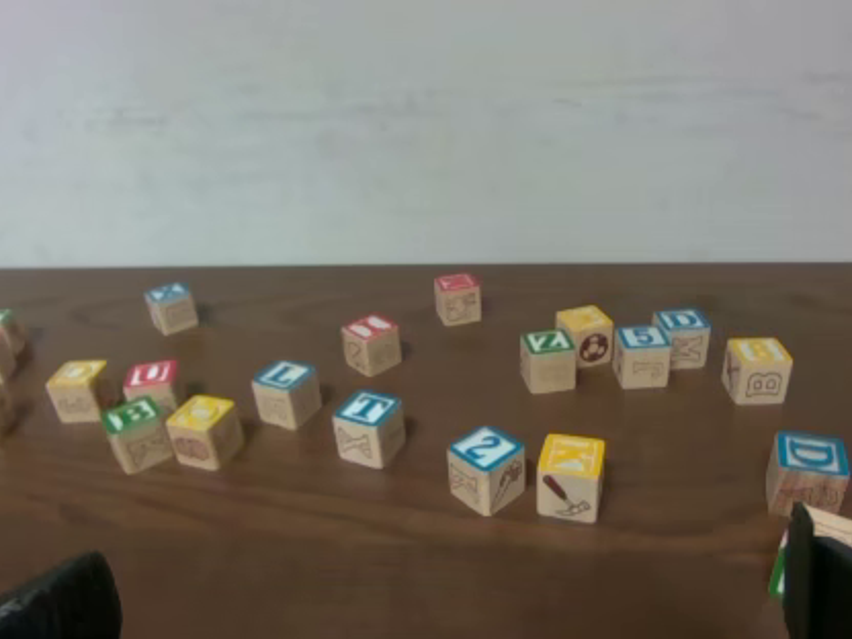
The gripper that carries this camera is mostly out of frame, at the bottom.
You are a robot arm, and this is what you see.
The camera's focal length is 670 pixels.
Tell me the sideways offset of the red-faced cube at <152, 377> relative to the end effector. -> Left by 0.189 m
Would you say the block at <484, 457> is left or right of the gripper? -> Right
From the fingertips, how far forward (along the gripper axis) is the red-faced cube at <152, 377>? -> 0.310 m
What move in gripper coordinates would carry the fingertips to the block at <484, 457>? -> Right by 0.019 m; down by 0.109 m; forward by 0.213 m
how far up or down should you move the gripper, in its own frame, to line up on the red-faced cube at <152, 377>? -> Down by 0.112 m
